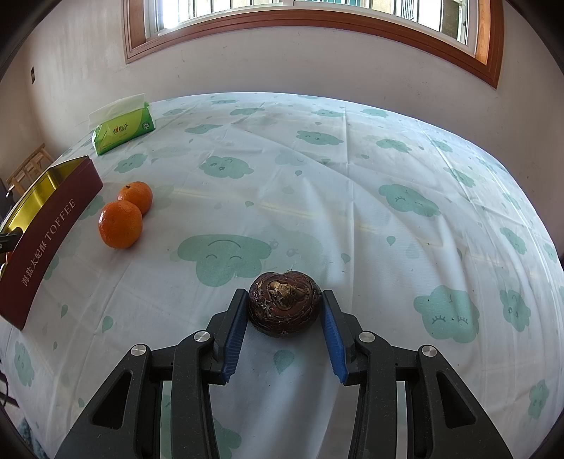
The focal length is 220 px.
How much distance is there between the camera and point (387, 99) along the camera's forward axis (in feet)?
1.78

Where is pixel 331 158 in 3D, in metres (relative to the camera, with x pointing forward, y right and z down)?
(0.237, 0.056, -0.094)

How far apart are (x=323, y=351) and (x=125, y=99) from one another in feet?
1.63

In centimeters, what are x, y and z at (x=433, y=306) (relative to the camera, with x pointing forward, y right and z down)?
(12.0, 10.5, 4.7)

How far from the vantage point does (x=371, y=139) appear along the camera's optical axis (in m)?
0.28

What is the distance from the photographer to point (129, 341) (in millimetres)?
104

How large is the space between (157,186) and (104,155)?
24.2 centimetres

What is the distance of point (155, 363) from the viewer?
6.2 centimetres

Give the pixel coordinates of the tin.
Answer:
(53, 226)

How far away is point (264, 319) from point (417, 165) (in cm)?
27.8

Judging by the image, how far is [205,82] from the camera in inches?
25.38

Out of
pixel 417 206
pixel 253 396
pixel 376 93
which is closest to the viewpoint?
pixel 253 396

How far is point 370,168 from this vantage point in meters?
0.23

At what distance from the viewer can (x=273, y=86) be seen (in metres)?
0.62

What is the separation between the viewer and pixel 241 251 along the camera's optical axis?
0.497 ft

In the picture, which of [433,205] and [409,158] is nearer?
[433,205]

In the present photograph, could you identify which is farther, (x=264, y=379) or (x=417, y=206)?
(x=417, y=206)

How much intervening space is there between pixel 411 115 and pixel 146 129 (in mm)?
765
